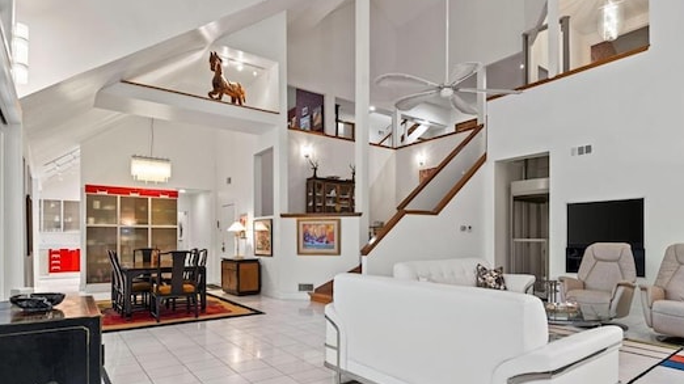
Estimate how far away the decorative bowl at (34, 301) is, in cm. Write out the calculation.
Opposite edges: (9, 300), (63, 300)
True size ≈ 29.0 cm
Apparent size = 63 - 9 = 54 px
Focal length ≈ 470 px
Depth = focal length · true size / apparent size = 470 · 29.0 / 54 = 252.4 cm
